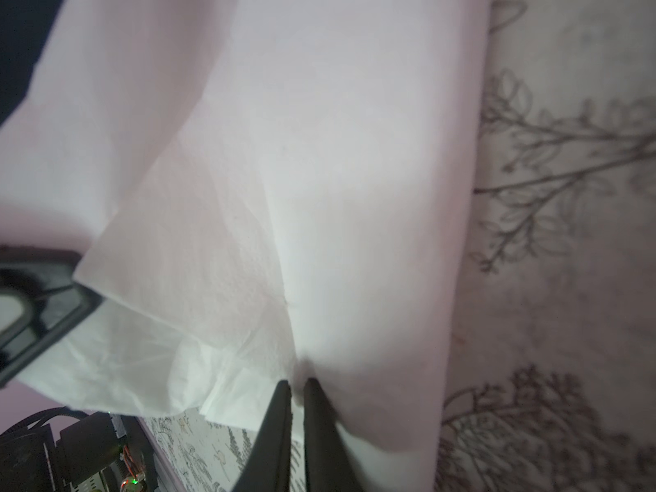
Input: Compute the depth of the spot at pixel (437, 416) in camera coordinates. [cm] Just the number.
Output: 7.4
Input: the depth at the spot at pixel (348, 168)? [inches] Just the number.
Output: 2.4
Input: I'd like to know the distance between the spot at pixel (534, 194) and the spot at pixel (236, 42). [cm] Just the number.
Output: 6.6
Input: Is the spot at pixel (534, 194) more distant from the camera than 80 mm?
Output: no
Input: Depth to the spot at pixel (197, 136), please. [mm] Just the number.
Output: 64
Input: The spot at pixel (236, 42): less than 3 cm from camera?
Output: no
